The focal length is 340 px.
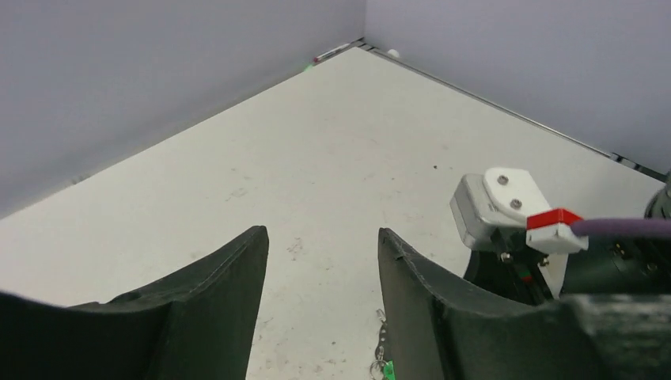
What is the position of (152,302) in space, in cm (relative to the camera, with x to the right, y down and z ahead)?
(-3.6, 2.1, 6.8)

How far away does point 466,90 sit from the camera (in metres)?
0.78

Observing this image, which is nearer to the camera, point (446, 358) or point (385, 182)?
point (446, 358)

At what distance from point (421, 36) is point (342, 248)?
61.2cm

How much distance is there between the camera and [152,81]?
24.19 inches

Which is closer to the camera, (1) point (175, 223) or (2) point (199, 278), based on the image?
(2) point (199, 278)

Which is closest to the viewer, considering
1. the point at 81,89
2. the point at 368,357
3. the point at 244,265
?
the point at 244,265

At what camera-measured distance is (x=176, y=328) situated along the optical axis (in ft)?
0.21

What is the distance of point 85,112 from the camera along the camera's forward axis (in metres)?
0.56

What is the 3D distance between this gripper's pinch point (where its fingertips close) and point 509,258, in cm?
11.0

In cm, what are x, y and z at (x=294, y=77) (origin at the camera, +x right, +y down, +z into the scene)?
(-8.9, -26.8, 78.7)

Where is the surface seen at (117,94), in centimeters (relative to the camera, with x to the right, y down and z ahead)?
(-37.2, -17.2, 58.3)

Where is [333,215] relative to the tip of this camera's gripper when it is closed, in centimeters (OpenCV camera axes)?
(0.5, 1.5, 37.1)

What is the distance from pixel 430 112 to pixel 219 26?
0.44m

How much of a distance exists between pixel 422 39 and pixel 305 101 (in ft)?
1.15

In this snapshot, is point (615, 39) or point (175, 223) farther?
point (615, 39)

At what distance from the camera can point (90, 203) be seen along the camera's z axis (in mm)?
536

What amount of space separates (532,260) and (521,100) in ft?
2.20

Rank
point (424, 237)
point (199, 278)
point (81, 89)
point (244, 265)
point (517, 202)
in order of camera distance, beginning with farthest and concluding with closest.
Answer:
point (81, 89) > point (424, 237) > point (517, 202) > point (244, 265) > point (199, 278)

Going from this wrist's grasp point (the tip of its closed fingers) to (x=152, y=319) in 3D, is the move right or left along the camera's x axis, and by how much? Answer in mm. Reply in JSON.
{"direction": "left", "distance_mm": 25}

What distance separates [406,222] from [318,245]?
13.6cm

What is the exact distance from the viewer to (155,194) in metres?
0.55

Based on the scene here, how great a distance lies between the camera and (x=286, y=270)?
1.503 feet

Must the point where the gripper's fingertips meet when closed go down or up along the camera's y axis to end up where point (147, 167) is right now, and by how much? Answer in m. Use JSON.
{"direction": "up", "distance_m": 0.064}

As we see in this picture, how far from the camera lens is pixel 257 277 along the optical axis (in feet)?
0.43

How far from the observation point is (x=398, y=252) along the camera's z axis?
0.11m

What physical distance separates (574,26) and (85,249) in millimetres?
876
